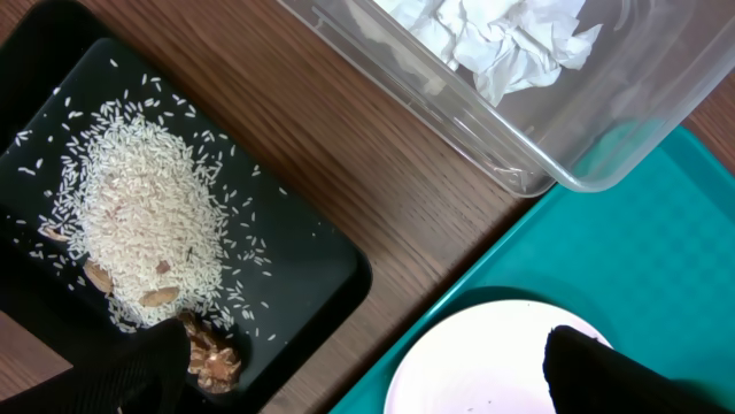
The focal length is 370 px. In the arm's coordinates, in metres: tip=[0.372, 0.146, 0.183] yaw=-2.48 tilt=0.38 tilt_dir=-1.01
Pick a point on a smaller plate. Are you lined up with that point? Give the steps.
Smaller plate: at (471, 369)
Going straight down, the gripper lands at: (357, 232)
Error right in the picture ≈ 0.089 m
Error up in the picture ≈ -0.105 m
Picture right, in the arm's axes = (cos(yaw), sin(yaw)) = (cos(-2.48), sin(-2.48)) = (-0.789, -0.614)
Picture up, in the arm's axes = (-sin(yaw), cos(yaw)) = (0.614, -0.789)
Move = error right × picture right + error up × picture up = 0.089 × (-0.789, -0.614) + (-0.105) × (0.614, -0.789) = (-0.135, 0.028) m
New position = tip + move = (0.372, 0.146) + (-0.135, 0.028) = (0.237, 0.174) m
Length of the move = √((-0.135)² + 0.028²) = 0.138 m
Lined up (within 0.02 m)? 0.138 ≥ 0.02, so no
